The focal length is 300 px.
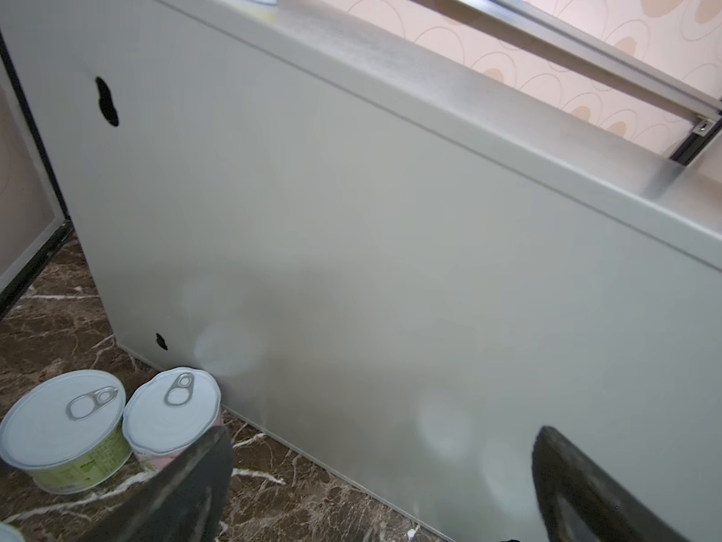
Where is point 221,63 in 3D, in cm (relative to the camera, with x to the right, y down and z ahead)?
(-6.3, -8.8, 14.3)

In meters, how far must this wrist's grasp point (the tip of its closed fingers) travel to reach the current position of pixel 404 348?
0.10

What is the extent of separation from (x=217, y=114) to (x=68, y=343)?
0.36 metres

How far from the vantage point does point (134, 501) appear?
0.227ft

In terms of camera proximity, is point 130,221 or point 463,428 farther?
point 130,221

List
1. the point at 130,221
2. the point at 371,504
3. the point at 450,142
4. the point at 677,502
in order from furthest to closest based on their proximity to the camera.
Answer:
the point at 371,504 > the point at 130,221 > the point at 677,502 > the point at 450,142

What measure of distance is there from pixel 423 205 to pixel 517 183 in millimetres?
40

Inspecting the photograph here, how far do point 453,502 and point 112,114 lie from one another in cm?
36.9

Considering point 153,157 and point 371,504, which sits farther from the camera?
point 371,504

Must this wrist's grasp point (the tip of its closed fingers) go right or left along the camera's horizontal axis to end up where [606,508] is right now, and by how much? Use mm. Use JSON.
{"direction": "right", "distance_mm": 46}

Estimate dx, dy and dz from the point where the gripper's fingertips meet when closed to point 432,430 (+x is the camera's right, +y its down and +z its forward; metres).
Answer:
(0.049, 0.060, 0.130)

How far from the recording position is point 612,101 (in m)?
0.58

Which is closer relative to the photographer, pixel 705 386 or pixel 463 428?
pixel 705 386

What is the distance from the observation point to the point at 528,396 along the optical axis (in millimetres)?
171

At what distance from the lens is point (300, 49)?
0.13 m

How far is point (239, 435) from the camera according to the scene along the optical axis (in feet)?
1.12

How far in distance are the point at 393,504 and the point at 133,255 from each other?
1.085 ft

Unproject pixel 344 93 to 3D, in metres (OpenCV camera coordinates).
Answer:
(-0.006, -0.069, 0.127)

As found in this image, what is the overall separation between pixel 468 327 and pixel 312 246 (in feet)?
0.32

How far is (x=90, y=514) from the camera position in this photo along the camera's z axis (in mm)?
275

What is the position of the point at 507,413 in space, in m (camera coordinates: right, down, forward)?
(0.093, 0.084, 0.185)

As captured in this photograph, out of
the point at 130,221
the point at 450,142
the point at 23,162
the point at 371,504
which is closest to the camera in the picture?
the point at 450,142

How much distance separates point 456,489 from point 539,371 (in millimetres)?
157

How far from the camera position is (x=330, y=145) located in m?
0.14

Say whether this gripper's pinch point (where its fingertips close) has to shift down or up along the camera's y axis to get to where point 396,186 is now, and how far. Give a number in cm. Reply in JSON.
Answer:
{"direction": "up", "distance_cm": 8.7}

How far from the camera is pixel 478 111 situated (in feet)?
0.41

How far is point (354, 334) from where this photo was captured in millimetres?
202
